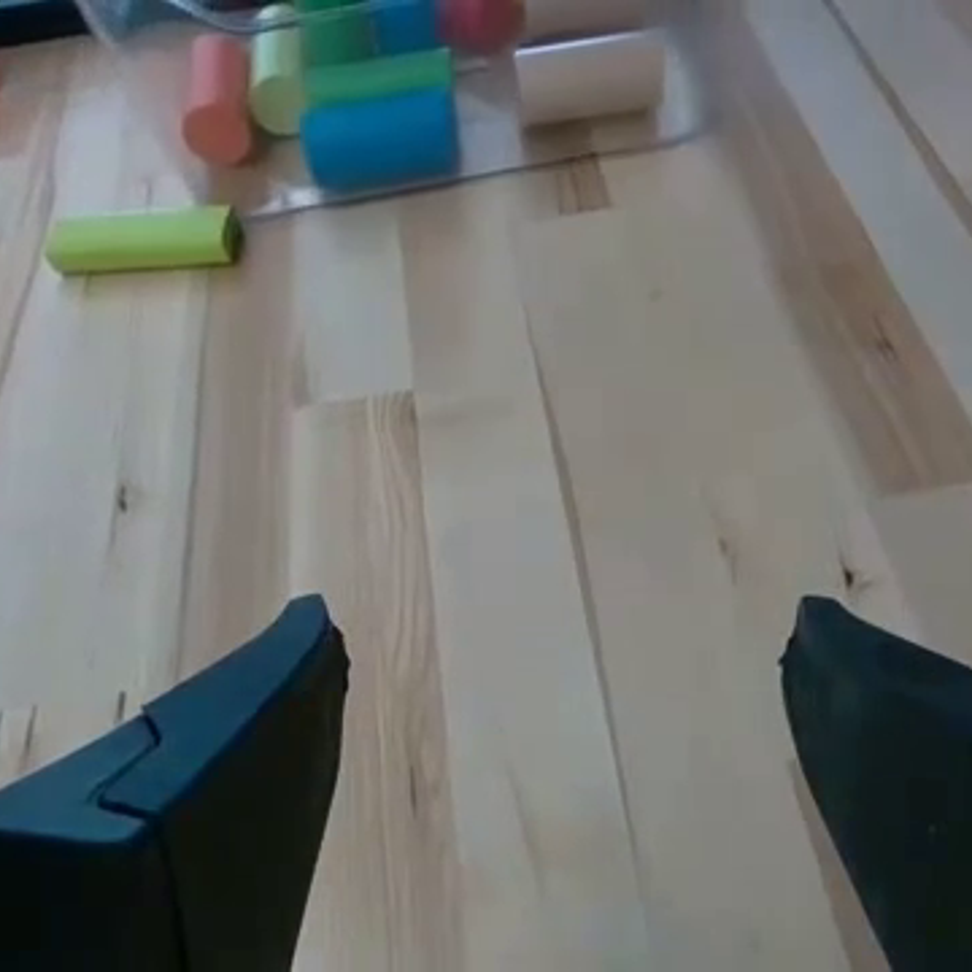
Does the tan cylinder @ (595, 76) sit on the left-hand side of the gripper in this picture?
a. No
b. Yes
a
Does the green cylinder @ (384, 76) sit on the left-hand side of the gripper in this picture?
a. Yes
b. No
a
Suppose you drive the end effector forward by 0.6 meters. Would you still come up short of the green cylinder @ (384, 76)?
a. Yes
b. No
b
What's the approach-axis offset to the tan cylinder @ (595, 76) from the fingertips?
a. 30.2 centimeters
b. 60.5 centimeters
a
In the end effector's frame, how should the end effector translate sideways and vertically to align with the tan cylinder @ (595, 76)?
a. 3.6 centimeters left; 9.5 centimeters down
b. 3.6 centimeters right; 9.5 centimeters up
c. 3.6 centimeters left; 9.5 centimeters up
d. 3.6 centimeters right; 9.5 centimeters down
b
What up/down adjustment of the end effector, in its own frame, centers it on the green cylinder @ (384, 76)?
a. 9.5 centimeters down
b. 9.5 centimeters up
b
